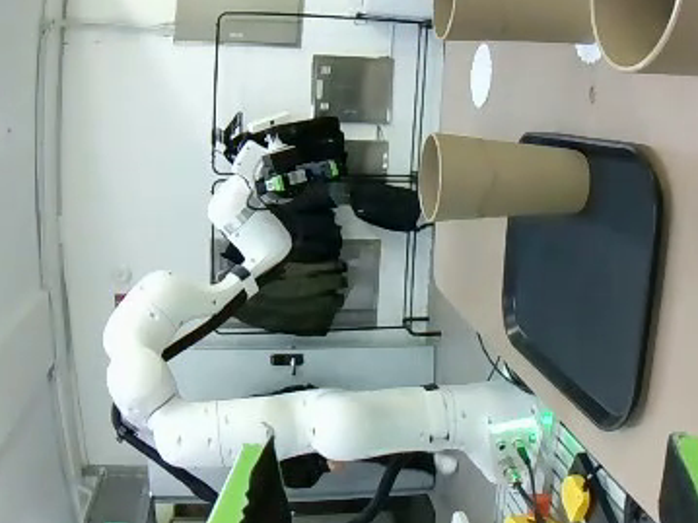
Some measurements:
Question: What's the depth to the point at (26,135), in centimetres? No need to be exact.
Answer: 368

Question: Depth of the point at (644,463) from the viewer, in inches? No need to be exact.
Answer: 22

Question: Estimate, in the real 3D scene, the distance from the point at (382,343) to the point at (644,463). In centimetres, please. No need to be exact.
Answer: 406

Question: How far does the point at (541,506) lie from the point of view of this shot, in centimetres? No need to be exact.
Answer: 106

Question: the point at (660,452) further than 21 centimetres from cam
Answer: Yes

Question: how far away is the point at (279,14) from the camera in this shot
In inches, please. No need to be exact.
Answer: 163

